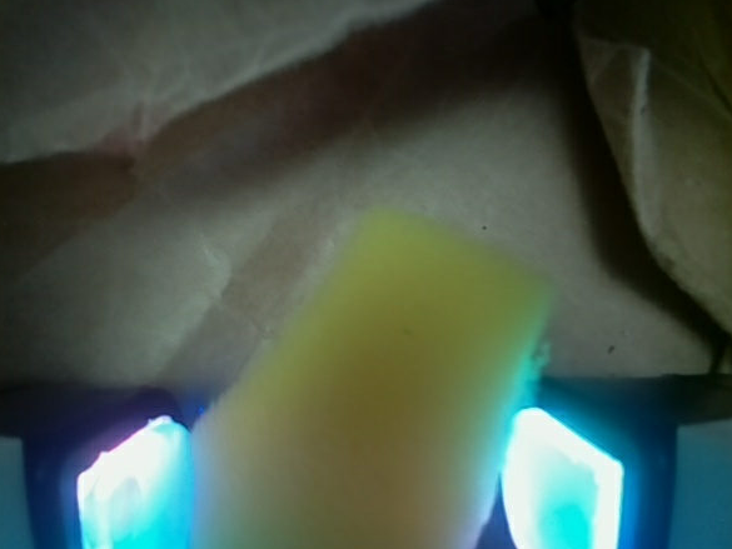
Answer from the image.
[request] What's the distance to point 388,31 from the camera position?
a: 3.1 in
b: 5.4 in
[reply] a
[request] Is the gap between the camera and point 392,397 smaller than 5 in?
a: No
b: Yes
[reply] b
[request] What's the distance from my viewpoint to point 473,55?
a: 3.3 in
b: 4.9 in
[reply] a
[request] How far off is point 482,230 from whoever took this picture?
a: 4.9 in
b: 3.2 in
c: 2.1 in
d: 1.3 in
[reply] b
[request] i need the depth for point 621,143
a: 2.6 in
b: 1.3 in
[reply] a
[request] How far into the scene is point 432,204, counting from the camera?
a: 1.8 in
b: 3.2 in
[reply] b
